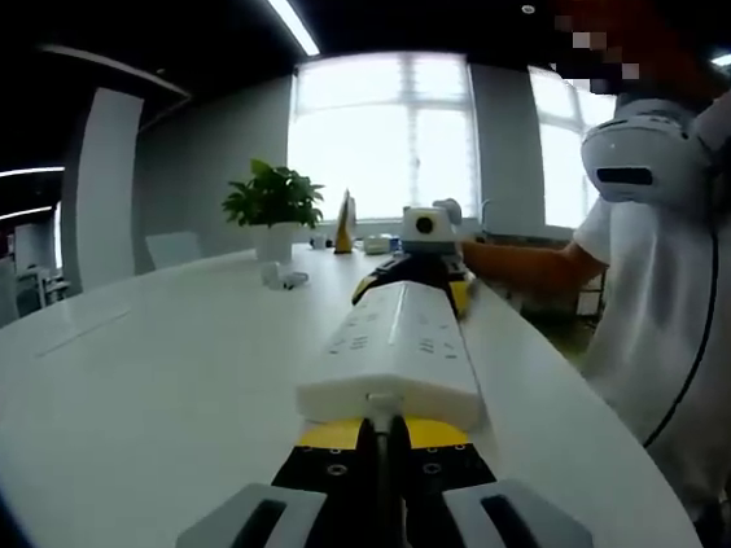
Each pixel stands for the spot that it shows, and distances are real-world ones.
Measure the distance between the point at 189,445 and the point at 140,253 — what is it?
4008mm

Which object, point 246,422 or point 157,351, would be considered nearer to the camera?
point 246,422

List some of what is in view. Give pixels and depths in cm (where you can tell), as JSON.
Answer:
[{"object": "potted plant", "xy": [271, 201], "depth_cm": 87.1}, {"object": "person", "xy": [675, 331]}, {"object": "white bench", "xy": [144, 382]}, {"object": "white headset", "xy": [649, 162]}, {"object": "white power strip", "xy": [397, 350], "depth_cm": 12.9}]

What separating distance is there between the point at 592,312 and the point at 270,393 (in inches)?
123.62

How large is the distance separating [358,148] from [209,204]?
1.653 metres

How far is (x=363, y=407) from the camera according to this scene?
10.9 centimetres

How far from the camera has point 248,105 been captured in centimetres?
232.6

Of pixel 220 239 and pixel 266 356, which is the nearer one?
pixel 266 356

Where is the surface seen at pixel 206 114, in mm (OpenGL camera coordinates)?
(-1832, 1862, -2395)

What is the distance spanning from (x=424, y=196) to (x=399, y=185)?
23.9cm

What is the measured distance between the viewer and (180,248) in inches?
52.22

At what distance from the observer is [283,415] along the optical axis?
0.139 m

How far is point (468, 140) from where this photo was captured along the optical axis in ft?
7.269

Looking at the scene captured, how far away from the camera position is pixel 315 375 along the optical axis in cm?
12.0

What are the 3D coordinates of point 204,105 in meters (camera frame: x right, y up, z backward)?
(-1.901, 2.010, -2.378)

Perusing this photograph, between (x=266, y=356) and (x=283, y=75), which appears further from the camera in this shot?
(x=283, y=75)

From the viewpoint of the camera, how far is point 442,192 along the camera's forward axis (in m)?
2.337

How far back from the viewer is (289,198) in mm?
888
